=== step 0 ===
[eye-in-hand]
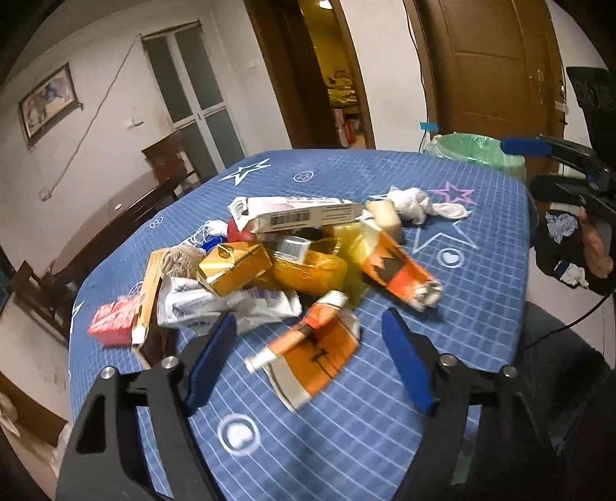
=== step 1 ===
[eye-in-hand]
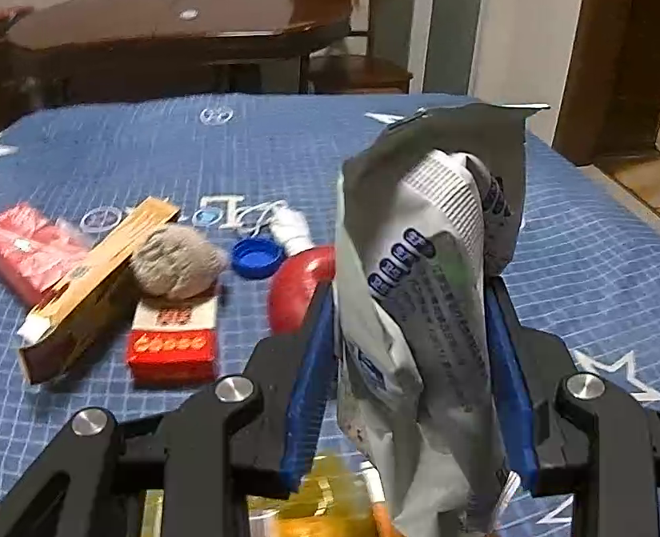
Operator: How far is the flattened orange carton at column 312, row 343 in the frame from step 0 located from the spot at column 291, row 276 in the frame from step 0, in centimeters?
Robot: around 5.4cm
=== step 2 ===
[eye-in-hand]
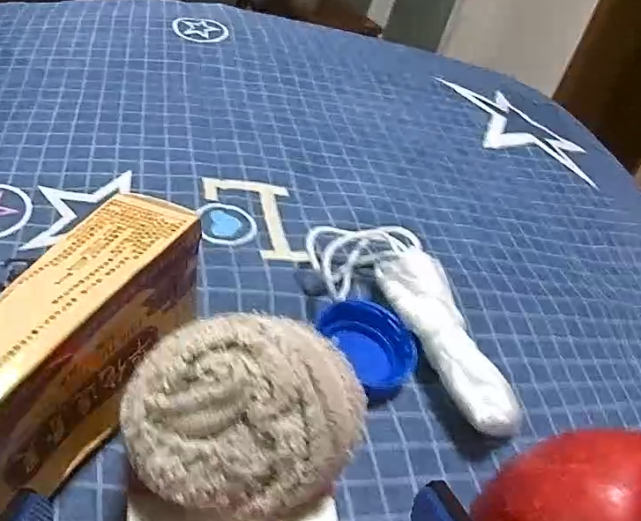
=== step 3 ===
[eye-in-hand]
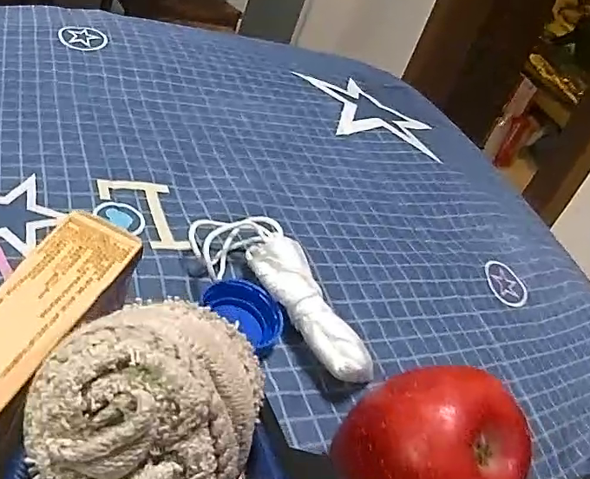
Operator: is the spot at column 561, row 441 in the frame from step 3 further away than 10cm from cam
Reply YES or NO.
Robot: YES
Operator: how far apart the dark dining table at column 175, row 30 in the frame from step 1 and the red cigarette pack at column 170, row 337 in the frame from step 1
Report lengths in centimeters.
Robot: around 96.7cm
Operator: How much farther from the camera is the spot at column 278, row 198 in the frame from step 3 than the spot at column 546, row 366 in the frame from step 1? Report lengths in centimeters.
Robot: 24.3cm
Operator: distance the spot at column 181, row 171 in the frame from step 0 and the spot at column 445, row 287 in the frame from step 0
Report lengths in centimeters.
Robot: around 132.9cm
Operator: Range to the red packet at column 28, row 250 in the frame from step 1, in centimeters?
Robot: around 33.0cm
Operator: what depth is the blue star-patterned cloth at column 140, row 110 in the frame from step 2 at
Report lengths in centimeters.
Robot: around 28.4cm
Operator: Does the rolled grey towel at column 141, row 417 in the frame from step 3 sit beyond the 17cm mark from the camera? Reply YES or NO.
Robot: NO
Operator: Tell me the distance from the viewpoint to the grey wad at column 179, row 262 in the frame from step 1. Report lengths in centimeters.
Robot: around 30.2cm
